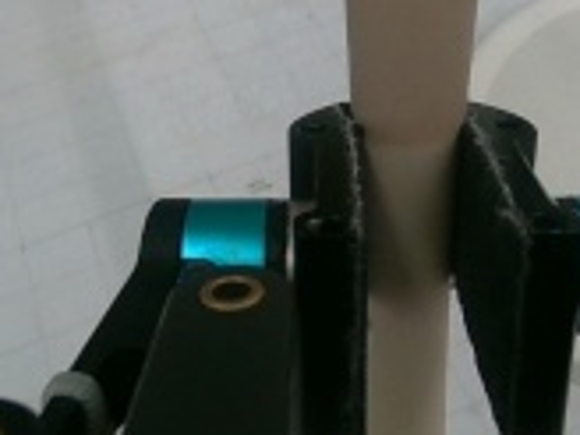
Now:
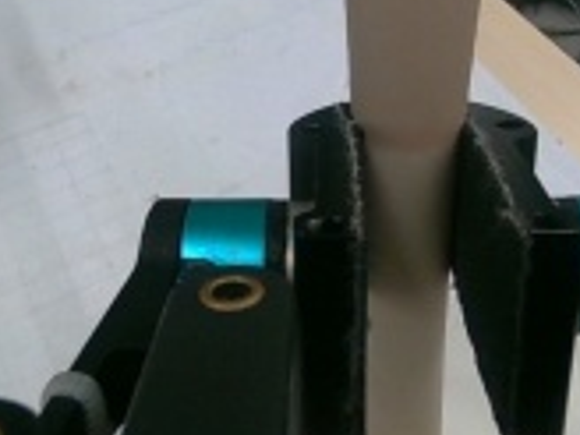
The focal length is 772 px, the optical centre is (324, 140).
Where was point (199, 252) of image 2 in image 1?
on the gripper
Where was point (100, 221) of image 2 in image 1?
out of view
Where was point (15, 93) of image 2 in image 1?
out of view
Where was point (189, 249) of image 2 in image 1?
on the gripper
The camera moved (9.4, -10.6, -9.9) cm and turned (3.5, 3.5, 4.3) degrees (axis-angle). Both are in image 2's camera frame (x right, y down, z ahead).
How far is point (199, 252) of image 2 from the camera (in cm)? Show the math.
Match in image 1: it moves with the camera, so can't triangulate
Estimated depth: about 8.2 cm
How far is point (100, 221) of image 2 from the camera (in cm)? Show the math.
Match in image 1: out of view, so can't triangulate
Estimated depth: about 47.1 cm
